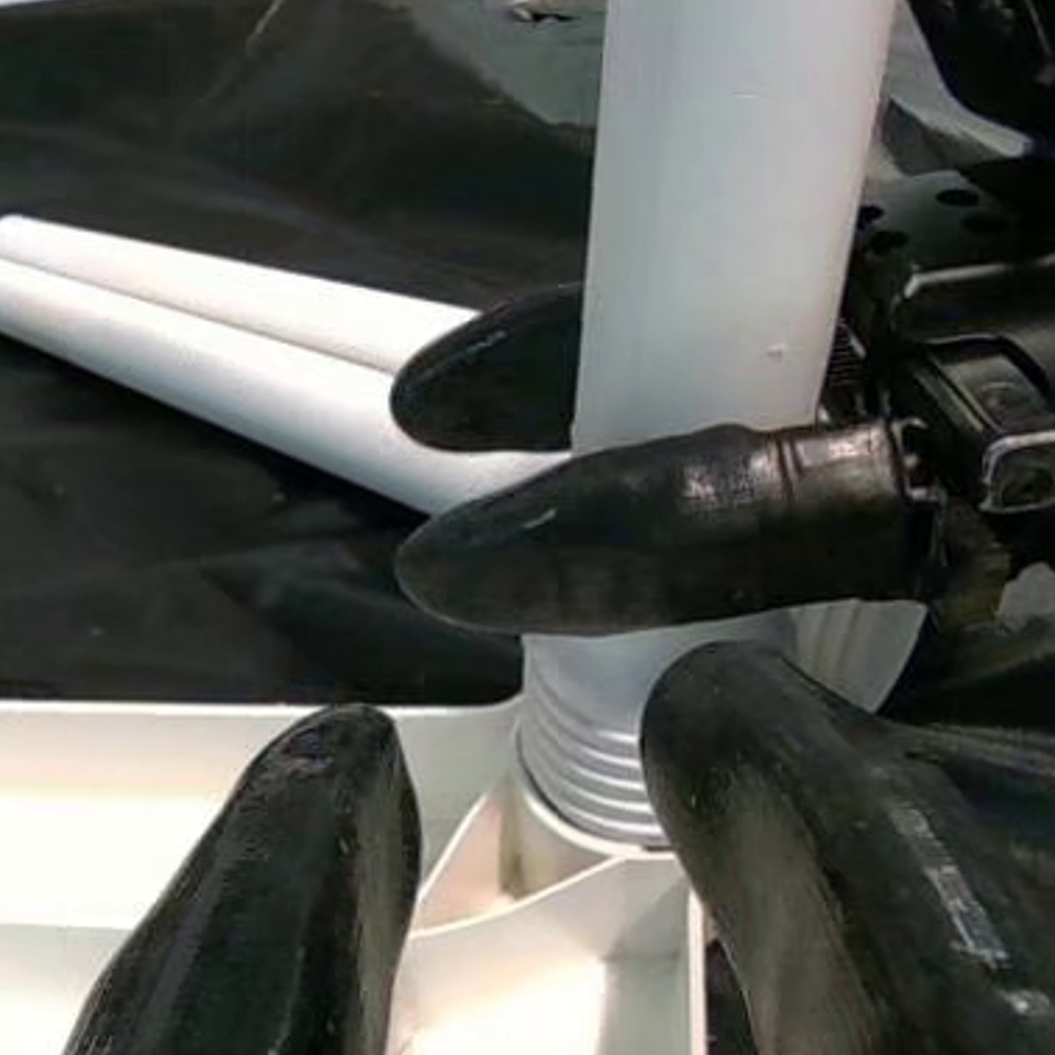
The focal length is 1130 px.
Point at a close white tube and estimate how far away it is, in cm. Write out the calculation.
Position in the image: (308, 406)
Endpoints: (212, 423), (249, 333)
Size in pixels = √((249 - 212)² + (423 - 333)²) = 97 px
Physical size ≈ 2.9 cm
Depth = focal length × physical size / size in pixels = 1130 × 2.9 / 97 = 33.8 cm
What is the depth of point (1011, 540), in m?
0.15
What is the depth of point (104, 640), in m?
0.27
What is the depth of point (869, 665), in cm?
20.1
